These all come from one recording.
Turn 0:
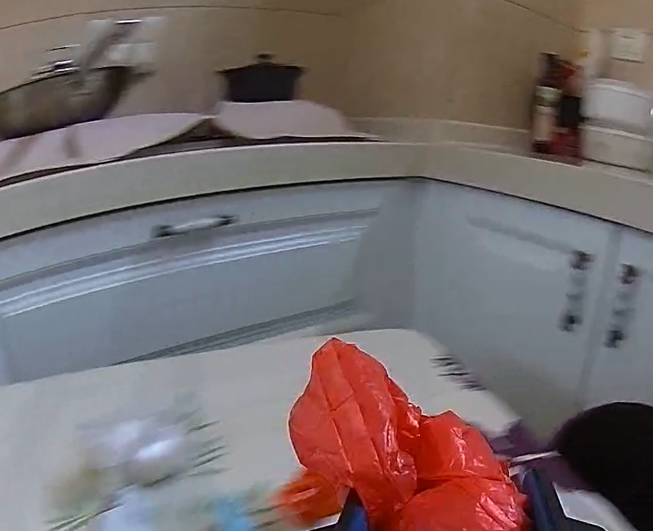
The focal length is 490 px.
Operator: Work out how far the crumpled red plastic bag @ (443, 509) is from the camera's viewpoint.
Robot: Depth: 9.4 centimetres.
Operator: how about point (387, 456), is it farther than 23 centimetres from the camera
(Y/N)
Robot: N.
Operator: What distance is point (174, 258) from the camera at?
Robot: Around 68.9 centimetres.
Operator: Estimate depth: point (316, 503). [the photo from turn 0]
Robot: 23.8 centimetres or so.
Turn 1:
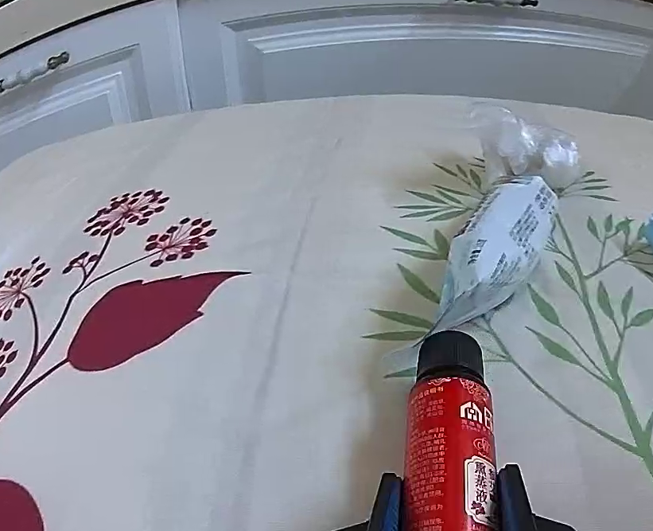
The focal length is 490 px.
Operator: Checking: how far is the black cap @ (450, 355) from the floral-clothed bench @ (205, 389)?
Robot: It's about 8.7 centimetres.
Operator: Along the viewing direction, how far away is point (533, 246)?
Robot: 18.2 centimetres from the camera.
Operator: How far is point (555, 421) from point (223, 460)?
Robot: Somewhere around 10.5 centimetres.
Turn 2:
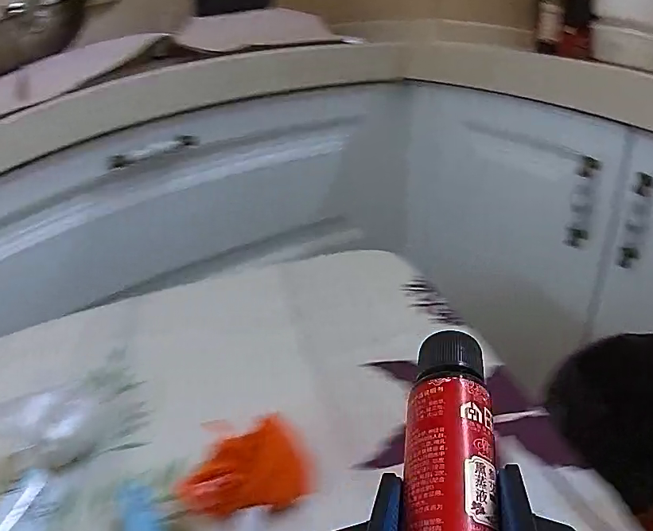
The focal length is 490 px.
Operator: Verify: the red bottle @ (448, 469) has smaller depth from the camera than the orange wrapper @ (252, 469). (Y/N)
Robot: Y.
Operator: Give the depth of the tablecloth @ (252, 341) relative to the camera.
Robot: 33.0 centimetres, roughly.
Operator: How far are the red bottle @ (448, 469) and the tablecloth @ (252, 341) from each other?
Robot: Estimated: 24.4 centimetres.
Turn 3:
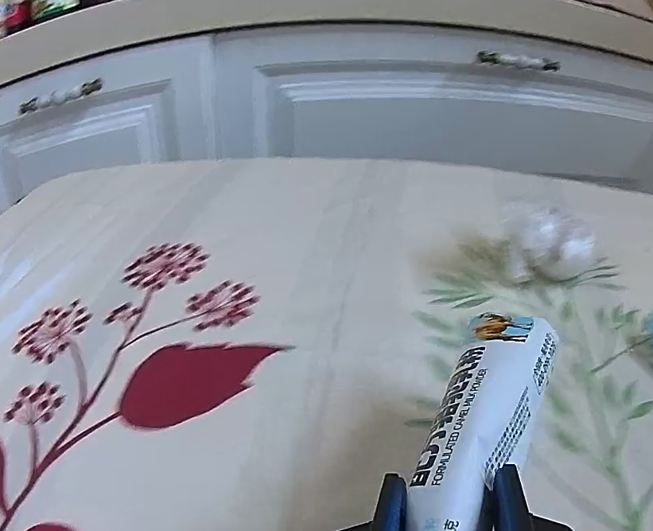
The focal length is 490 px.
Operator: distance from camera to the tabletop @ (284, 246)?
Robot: Close to 31.4 centimetres.
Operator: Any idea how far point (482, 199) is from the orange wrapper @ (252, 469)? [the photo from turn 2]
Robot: roughly 59.7 centimetres
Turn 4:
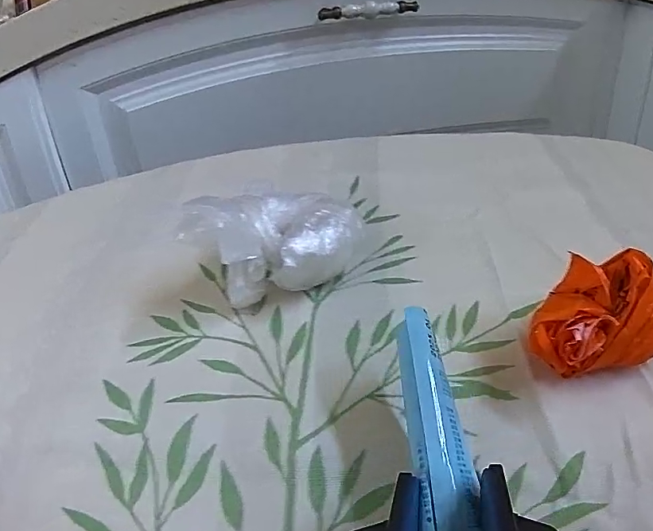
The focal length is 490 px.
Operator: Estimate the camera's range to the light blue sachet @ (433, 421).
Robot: Looks like 12.7 centimetres.
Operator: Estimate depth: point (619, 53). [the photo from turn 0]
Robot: I'd say 98.7 centimetres.
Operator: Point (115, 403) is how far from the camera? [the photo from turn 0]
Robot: Depth: 38.2 centimetres.
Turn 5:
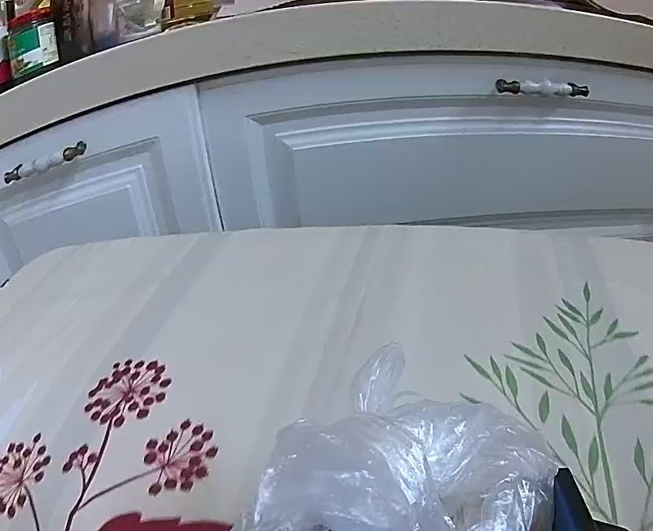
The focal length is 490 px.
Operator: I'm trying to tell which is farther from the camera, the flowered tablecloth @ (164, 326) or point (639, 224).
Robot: It's point (639, 224).
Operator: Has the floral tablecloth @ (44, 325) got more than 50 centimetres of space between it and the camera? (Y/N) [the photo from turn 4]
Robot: N.
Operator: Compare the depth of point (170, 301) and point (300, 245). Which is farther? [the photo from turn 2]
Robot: Point (300, 245), I'd say.
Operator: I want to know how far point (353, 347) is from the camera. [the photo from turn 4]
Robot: I'd estimate 18.4 centimetres.
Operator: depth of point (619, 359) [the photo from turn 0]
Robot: Somewhere near 56.9 centimetres.
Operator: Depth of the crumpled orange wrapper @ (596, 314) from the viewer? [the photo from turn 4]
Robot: 14.3 centimetres or so.
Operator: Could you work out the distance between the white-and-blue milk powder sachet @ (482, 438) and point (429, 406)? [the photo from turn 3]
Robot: Just about 8.7 centimetres.
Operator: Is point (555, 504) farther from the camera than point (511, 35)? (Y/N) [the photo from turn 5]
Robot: N.
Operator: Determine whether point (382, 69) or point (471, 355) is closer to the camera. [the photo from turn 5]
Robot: Pretty sure it's point (471, 355).
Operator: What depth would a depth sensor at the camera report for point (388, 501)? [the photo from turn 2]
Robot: I'd say 9.6 centimetres.
